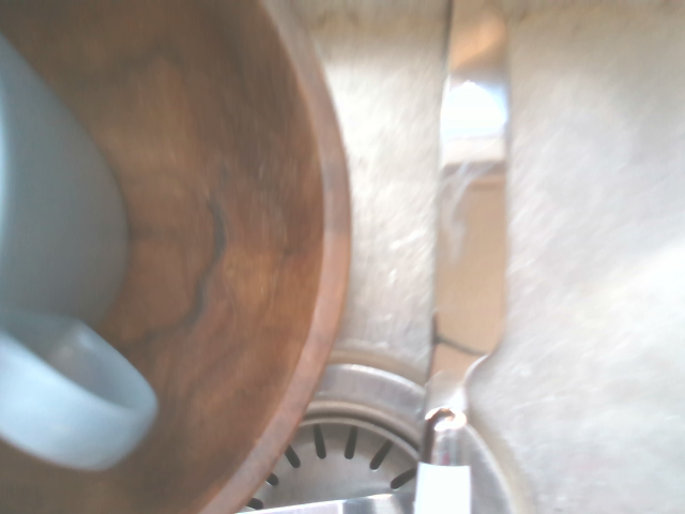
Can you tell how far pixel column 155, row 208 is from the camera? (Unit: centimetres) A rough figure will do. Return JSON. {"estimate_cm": 17}
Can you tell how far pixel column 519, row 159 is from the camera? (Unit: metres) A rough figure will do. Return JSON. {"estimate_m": 0.17}
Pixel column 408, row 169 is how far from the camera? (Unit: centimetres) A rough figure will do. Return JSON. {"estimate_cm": 18}
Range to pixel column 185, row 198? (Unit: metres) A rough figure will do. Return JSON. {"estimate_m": 0.17}
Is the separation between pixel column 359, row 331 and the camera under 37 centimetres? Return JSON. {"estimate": true}
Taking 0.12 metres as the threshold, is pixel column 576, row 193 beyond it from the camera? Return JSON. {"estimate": true}
